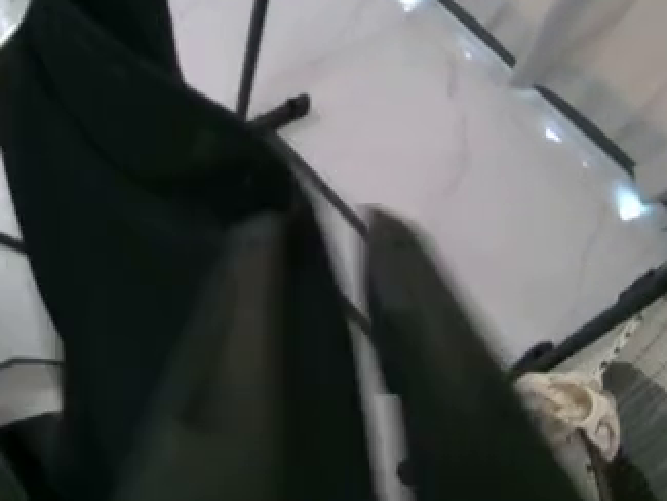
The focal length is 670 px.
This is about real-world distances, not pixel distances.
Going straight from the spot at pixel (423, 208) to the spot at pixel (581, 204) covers 0.39 m.
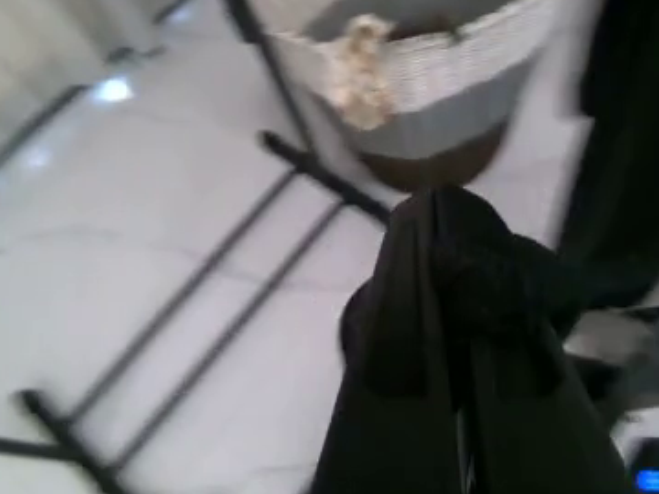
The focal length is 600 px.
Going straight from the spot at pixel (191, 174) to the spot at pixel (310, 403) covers 0.61 m.
